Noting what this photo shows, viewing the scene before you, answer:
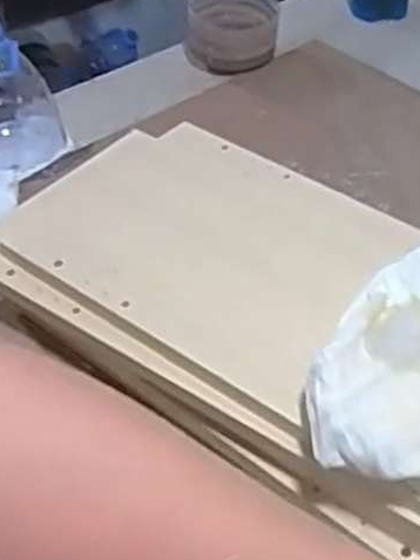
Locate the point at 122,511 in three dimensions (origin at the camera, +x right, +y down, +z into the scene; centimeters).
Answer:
(-2.4, 6.5, 24.7)

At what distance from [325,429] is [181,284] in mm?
174

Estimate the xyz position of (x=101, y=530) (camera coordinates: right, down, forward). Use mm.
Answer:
(-29, 69, 244)

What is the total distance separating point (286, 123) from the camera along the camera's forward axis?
863 millimetres

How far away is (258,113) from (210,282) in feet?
1.14

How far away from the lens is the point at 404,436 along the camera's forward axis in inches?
17.36

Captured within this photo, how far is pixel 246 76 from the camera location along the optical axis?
0.94 m

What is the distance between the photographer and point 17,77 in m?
0.80

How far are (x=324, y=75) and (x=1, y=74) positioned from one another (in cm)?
34.3

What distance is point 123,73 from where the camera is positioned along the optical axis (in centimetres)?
95.4

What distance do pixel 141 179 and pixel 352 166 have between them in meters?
0.23

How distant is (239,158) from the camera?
0.69m

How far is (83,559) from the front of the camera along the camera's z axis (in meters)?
0.24

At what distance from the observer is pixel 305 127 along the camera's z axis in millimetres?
854

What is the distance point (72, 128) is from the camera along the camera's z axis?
93.8cm

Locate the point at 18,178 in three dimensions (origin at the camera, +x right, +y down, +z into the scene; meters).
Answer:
(-0.176, -0.095, 0.806)

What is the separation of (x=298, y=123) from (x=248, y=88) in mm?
95
